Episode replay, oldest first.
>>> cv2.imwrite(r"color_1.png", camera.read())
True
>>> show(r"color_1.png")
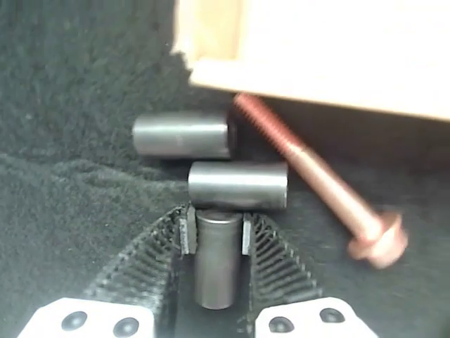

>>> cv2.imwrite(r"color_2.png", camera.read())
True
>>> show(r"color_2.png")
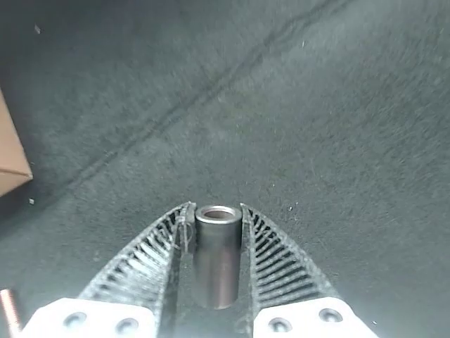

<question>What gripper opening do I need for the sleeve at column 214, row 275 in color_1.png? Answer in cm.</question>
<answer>1.7 centimetres</answer>
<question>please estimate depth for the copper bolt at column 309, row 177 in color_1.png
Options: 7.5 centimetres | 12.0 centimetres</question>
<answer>12.0 centimetres</answer>
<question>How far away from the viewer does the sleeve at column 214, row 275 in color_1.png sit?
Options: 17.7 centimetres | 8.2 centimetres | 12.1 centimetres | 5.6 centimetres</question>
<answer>12.1 centimetres</answer>
